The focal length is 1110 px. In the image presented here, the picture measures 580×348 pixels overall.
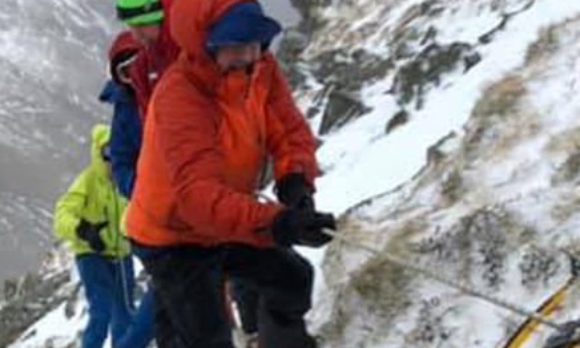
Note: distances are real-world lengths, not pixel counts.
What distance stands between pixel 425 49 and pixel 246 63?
1431 cm

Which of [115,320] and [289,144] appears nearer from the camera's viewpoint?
[289,144]

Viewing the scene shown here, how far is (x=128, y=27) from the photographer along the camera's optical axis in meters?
8.77

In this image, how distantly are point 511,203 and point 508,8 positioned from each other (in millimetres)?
12530

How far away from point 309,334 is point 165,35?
2.65 metres

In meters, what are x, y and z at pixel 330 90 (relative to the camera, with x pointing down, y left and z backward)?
(-2.12, -1.03, -28.10)

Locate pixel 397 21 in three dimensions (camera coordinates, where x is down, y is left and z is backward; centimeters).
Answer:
(-424, -298, -3069)

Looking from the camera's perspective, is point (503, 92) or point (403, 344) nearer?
point (403, 344)

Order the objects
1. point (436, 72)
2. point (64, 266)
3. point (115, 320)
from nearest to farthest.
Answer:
point (115, 320) < point (436, 72) < point (64, 266)

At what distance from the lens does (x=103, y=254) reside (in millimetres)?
11109

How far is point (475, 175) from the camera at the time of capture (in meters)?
10.0

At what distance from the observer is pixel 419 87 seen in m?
19.6

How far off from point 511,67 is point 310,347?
645 centimetres

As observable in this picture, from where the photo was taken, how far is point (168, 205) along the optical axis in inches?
276

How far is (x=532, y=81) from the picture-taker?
37.9ft

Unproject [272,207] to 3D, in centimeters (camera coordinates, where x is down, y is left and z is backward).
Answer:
(21, 11, -672)

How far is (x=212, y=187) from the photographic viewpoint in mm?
6629

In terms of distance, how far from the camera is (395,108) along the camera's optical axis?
67.6 ft

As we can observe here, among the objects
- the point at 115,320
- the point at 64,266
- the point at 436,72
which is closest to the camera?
the point at 115,320

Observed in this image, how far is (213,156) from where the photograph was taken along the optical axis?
6.76m

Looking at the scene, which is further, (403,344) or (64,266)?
(64,266)

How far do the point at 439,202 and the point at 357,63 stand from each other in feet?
60.5

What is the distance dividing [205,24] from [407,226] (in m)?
3.37
